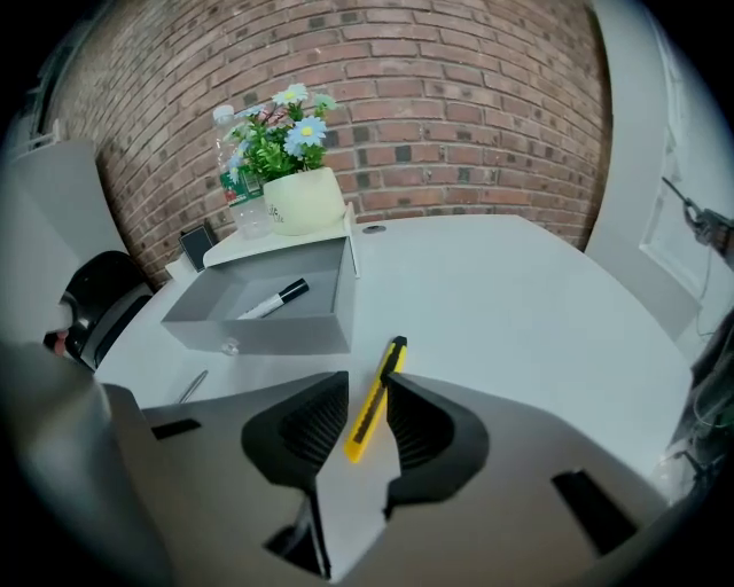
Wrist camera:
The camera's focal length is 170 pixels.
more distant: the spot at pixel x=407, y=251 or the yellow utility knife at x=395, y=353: spot at pixel x=407, y=251
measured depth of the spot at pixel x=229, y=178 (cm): 19.0
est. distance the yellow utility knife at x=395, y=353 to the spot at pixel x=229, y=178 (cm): 32.1
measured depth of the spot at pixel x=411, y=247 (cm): 31.4
